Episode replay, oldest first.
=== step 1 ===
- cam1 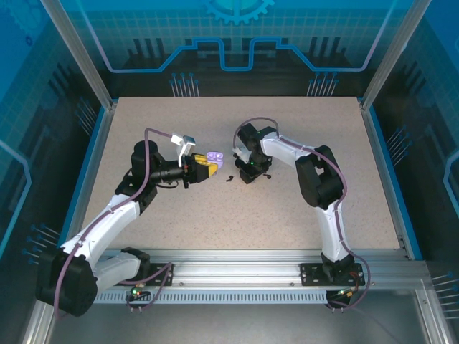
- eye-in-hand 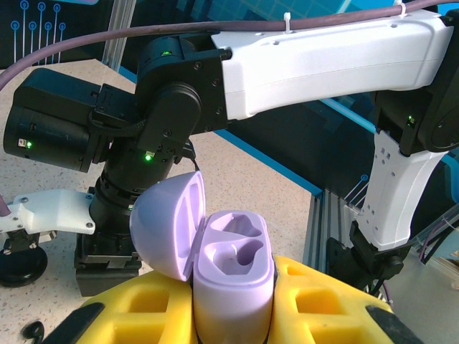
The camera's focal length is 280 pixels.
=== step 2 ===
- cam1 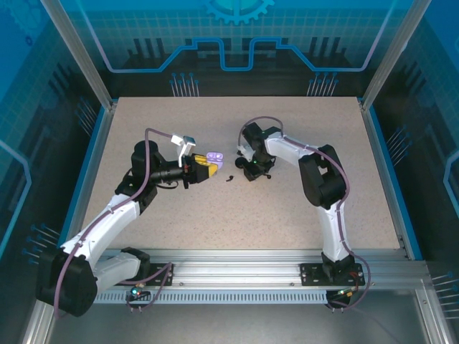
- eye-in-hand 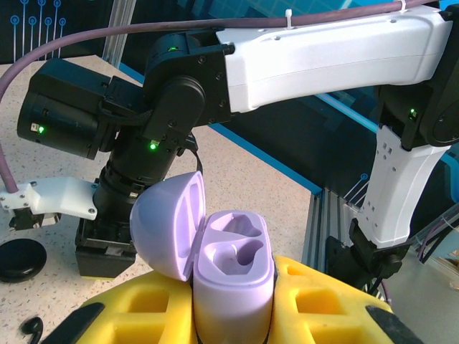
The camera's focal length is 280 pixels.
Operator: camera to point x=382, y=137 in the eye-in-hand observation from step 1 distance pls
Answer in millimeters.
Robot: Looks like 325 millimetres.
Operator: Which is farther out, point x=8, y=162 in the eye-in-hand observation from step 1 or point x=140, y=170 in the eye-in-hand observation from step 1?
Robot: It would be point x=8, y=162 in the eye-in-hand observation from step 1.
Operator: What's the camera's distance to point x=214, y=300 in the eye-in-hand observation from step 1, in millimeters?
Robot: Depth: 63 millimetres.
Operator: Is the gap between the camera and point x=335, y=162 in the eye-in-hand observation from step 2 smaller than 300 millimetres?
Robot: no
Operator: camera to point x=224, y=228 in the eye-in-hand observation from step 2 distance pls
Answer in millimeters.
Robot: 94 millimetres from the camera.
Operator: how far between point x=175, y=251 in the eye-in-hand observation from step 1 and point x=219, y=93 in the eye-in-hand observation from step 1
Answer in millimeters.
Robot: It's about 155 millimetres.
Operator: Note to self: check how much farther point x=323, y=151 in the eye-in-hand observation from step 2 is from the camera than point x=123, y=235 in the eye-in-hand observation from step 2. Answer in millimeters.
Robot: About 483 millimetres further away.
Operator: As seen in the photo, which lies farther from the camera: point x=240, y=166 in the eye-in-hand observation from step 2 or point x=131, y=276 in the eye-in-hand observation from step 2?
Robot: Looks like point x=240, y=166 in the eye-in-hand observation from step 2.
